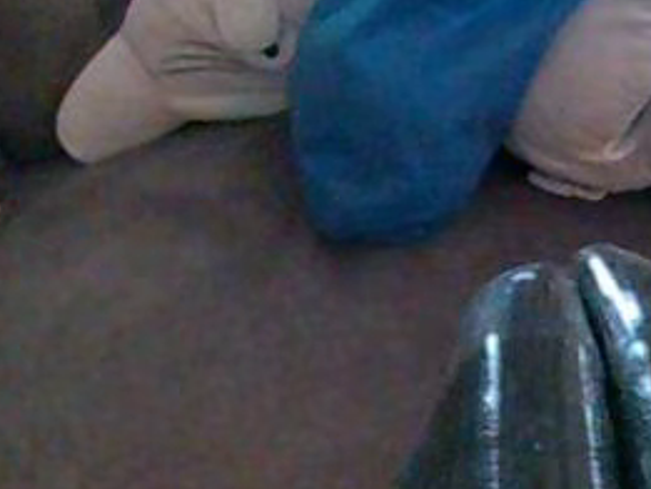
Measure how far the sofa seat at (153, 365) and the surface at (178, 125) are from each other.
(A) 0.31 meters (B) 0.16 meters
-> (A) 0.31 meters
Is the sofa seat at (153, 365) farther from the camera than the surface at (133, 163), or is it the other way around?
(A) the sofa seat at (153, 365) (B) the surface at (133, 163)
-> (B) the surface at (133, 163)
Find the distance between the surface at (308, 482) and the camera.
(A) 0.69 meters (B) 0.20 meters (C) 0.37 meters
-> (A) 0.69 meters
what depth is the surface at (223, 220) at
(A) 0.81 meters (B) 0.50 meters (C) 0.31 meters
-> (A) 0.81 meters
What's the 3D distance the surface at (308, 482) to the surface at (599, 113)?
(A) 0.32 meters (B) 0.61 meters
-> (A) 0.32 meters
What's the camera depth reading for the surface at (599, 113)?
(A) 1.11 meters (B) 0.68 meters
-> (B) 0.68 meters
